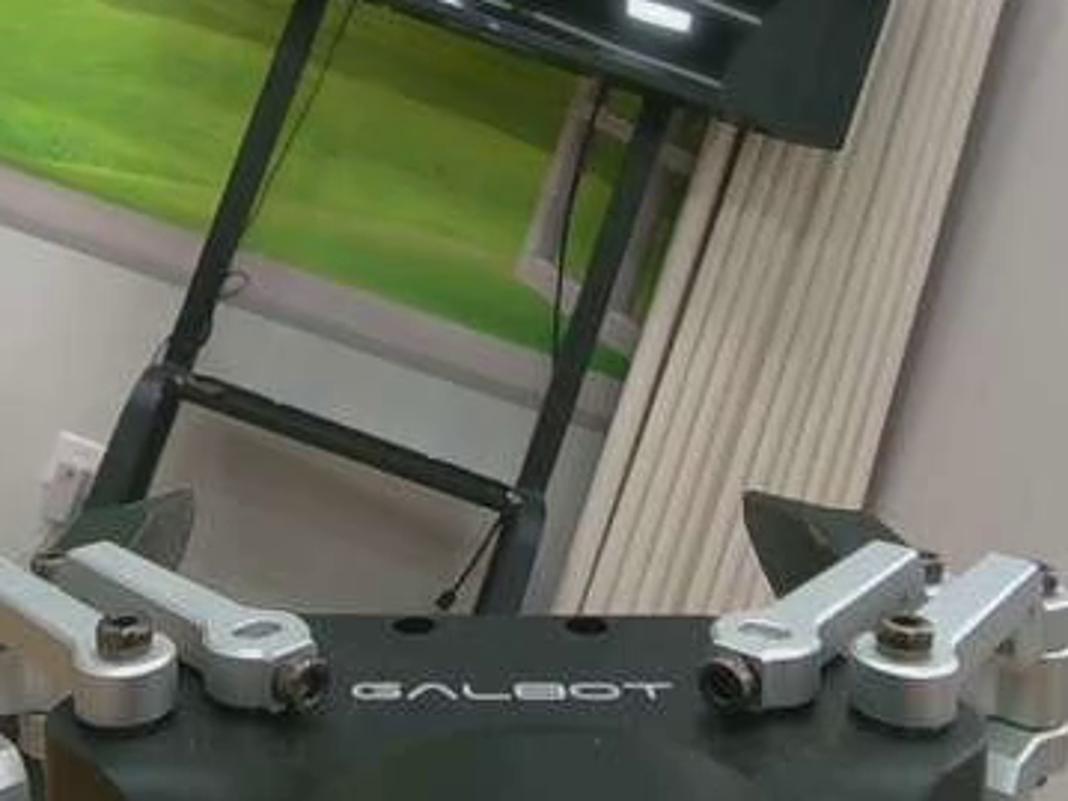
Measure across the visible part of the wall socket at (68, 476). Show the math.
Real size ≈ 13.6 cm
Endpoints: (49, 528), (83, 439)
Apparent size = √((83 − 49)² + (528 − 439)²) = 95 px
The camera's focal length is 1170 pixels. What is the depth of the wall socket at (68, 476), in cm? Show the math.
Distance = focal length × real size ÷ apparent size = 1170 × 13.6 ÷ 95 = 167.5 cm
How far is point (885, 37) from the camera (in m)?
1.675
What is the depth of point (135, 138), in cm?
177.0
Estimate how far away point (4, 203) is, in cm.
175.8
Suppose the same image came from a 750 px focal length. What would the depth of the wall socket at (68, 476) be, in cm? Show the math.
Distance = focal length × real size ÷ apparent size = 750 × 13.6 ÷ 95 = 107.4 cm
